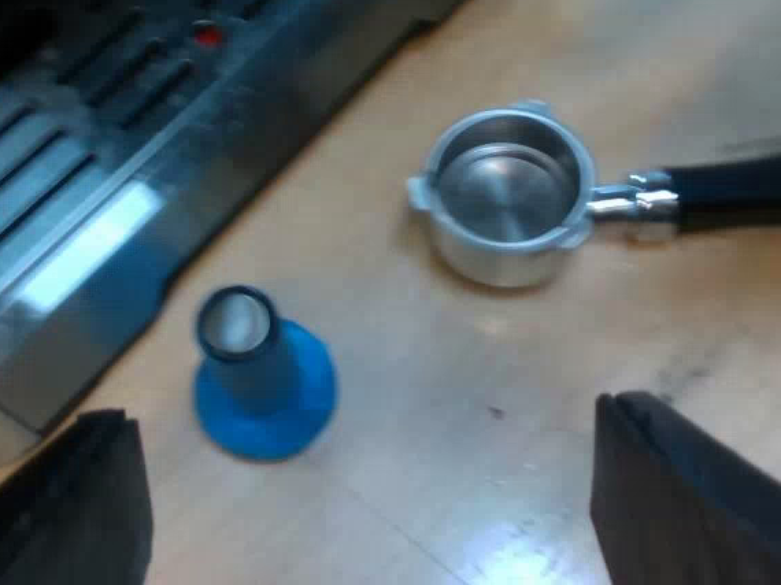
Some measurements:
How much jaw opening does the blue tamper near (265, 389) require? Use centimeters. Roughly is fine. Approximately 5 cm.
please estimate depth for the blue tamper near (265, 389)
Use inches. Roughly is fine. Approximately 10 in.
